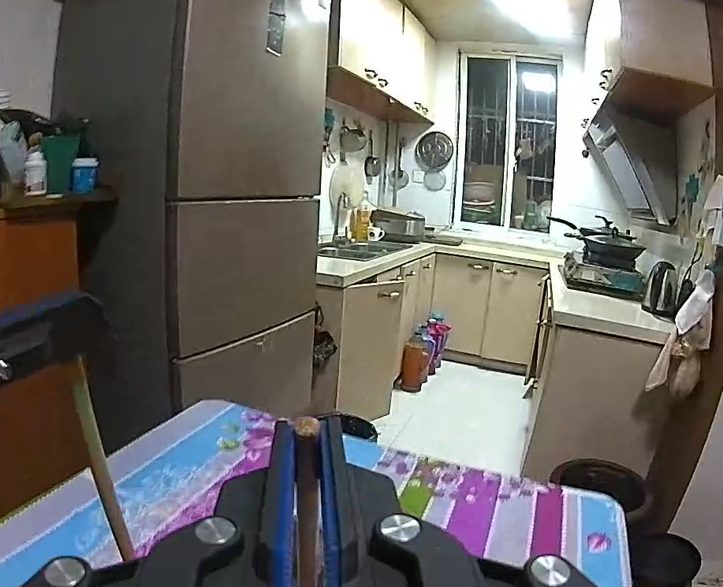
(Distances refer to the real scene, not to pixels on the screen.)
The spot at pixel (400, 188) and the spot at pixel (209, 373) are 9.2 feet apart.
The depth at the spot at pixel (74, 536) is 1.5 feet.
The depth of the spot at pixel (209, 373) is 3.5 feet.
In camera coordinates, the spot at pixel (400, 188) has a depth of 11.9 feet.
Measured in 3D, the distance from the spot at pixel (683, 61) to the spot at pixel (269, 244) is 5.0 feet.
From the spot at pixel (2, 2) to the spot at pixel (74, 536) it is 4.4 feet.
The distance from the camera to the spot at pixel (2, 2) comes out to 2.9 feet.
